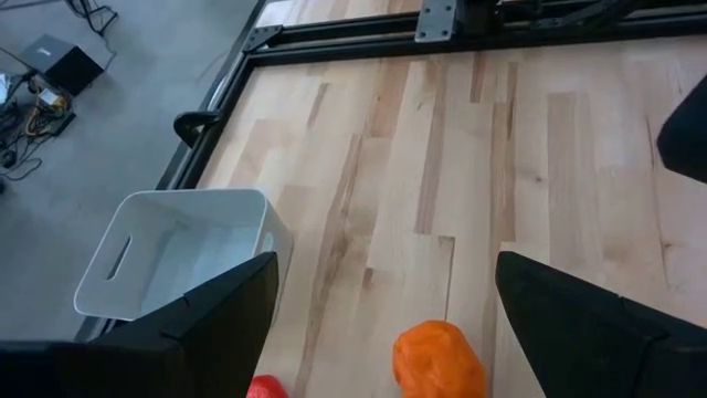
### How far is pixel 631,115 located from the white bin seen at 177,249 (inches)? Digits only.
21.6

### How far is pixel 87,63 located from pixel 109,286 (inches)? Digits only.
115.0

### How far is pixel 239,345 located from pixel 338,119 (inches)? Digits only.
17.3

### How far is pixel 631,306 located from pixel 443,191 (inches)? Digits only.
13.0

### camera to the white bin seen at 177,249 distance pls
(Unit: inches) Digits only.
17.8

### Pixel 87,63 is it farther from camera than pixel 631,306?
yes

